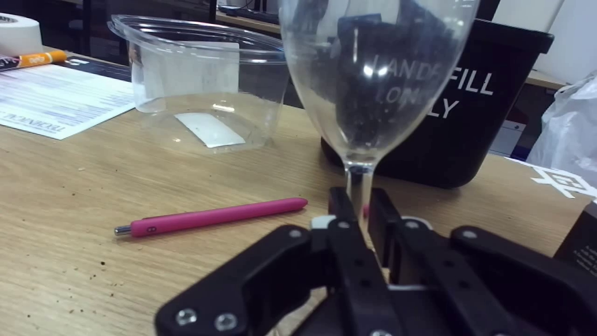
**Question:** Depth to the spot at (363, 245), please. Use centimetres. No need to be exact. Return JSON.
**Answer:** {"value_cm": 11}

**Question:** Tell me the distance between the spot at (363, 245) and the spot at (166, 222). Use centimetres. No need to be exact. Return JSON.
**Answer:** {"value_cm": 17}

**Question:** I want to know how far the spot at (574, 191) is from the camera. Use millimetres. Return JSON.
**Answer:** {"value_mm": 448}

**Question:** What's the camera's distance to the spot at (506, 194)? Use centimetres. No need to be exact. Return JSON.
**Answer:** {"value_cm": 40}

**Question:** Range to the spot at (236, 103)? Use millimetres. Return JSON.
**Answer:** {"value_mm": 353}

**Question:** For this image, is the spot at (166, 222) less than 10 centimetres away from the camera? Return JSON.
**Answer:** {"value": false}

